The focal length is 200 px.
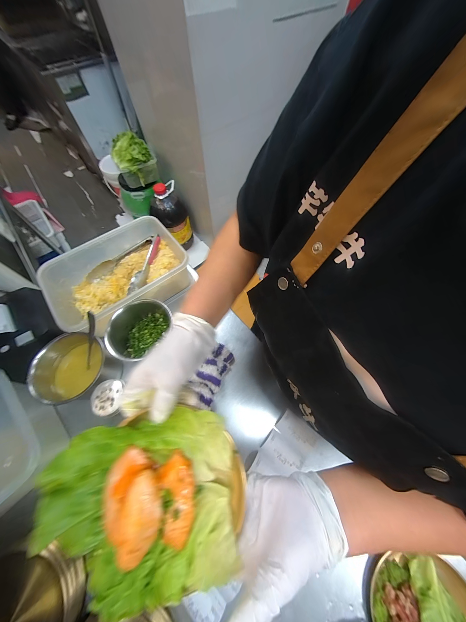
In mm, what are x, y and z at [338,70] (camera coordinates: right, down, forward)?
(68, -154, 126)

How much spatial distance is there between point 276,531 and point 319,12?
1700 millimetres

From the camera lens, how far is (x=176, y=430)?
23.2 cm

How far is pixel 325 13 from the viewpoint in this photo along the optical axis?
876mm

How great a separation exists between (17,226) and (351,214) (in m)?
2.070

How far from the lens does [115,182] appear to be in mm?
1601

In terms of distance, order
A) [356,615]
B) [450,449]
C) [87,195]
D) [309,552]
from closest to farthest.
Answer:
1. [450,449]
2. [309,552]
3. [356,615]
4. [87,195]

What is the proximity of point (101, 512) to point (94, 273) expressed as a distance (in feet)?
1.652

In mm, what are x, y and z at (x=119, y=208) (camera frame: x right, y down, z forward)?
(-1131, -1020, 1966)

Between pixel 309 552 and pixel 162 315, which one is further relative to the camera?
pixel 162 315

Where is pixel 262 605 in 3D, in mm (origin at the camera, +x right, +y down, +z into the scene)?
(22, 222, 149)

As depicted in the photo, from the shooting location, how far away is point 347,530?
193 millimetres

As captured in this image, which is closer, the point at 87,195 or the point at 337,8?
the point at 337,8

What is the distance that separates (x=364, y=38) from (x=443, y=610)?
2.147 feet

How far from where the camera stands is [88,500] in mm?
206

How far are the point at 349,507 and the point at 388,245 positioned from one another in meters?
0.260

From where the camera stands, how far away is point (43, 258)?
1.374 m

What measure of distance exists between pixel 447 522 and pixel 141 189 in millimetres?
1815

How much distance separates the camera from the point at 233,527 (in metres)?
0.198

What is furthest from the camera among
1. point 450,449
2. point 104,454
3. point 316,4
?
point 316,4

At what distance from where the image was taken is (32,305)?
427 millimetres

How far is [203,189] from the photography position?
1.368m

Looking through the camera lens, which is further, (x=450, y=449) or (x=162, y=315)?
(x=162, y=315)
